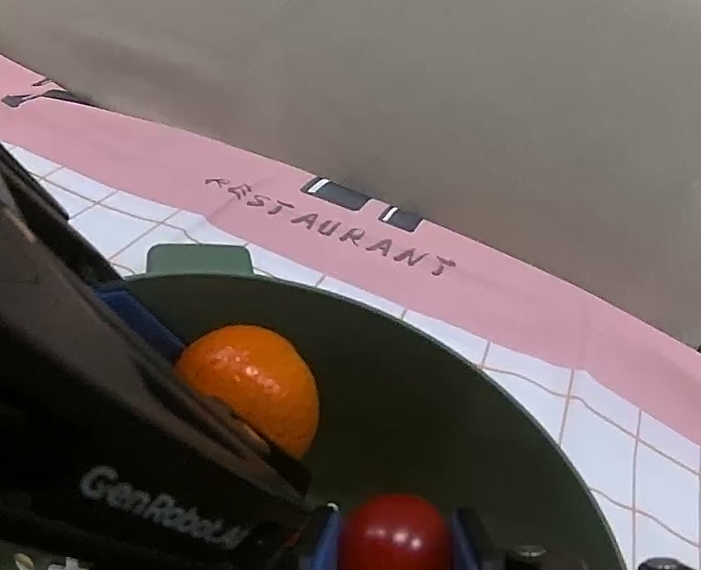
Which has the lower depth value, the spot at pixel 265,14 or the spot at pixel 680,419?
spot at pixel 680,419
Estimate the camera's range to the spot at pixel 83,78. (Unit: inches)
19.5
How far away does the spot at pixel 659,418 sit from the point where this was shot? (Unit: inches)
12.1
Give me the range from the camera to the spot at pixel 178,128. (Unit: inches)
18.7
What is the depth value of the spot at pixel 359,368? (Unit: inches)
7.5
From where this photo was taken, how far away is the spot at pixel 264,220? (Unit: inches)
14.5
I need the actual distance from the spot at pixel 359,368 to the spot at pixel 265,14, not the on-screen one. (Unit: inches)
13.9
